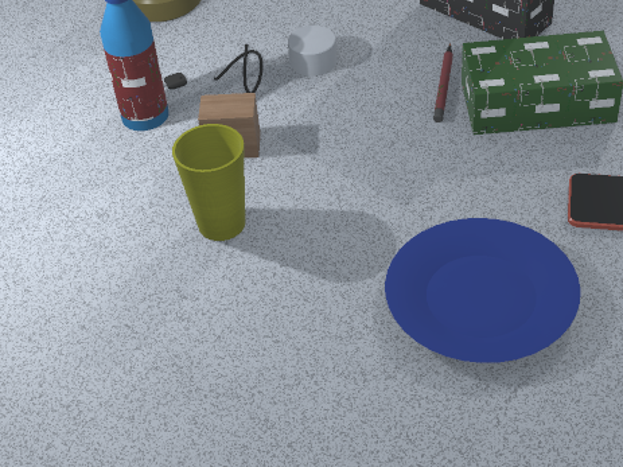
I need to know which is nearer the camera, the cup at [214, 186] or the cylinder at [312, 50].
cup
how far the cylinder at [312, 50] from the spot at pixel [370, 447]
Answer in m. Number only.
0.54
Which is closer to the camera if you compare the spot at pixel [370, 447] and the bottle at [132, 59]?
spot at pixel [370, 447]
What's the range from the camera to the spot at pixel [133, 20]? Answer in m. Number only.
1.21
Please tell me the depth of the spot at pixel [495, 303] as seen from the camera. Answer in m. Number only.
1.08
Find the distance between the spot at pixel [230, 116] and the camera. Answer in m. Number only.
1.22
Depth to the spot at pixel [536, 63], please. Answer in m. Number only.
1.25
